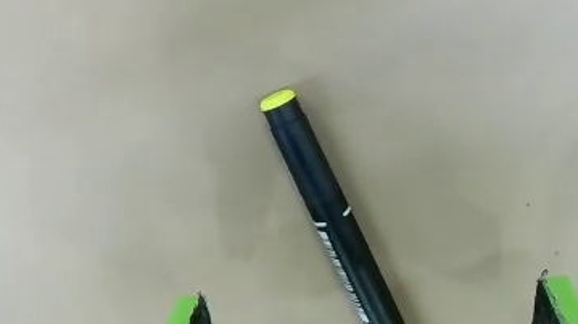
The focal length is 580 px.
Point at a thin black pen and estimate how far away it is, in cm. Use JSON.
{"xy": [356, 268], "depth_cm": 15.3}
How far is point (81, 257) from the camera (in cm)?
17.1
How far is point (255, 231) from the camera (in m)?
0.16
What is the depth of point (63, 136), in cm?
15.9
